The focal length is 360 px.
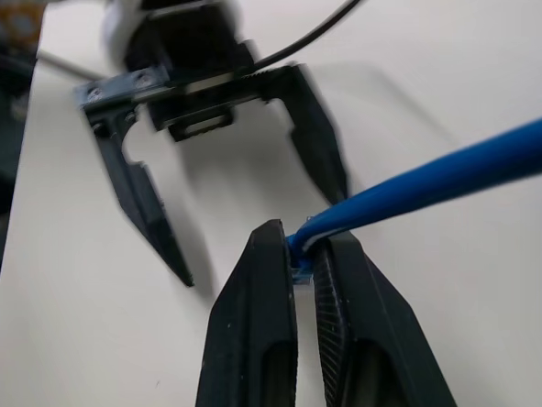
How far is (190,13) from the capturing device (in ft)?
0.468

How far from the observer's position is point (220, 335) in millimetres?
63

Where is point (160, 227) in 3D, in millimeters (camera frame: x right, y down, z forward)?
(-43, 10, 140)

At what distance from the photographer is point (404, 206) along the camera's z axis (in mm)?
57

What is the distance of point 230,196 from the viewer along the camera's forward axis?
188 mm

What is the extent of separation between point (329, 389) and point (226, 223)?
11.8cm

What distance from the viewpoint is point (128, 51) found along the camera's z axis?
14.7 centimetres

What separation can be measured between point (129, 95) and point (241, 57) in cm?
4.8

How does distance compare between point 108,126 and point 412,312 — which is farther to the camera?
point 108,126

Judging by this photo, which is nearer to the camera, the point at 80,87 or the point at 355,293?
the point at 355,293

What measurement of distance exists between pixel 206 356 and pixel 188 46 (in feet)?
0.396

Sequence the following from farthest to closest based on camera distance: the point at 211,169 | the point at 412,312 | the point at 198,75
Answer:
the point at 211,169, the point at 198,75, the point at 412,312

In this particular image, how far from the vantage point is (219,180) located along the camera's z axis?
194 mm

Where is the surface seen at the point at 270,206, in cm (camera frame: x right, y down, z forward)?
(-0.1, 0.2, 18.1)

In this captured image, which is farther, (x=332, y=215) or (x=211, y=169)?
(x=211, y=169)

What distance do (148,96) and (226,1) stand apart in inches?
2.16

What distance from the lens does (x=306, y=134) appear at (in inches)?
6.75

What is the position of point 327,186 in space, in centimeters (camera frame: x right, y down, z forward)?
(2.5, -0.8, 16.3)

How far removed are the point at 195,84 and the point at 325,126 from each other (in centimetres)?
6.0

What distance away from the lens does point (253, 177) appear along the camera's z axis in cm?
19.2

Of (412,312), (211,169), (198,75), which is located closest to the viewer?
(412,312)

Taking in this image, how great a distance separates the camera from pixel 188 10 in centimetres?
14.2
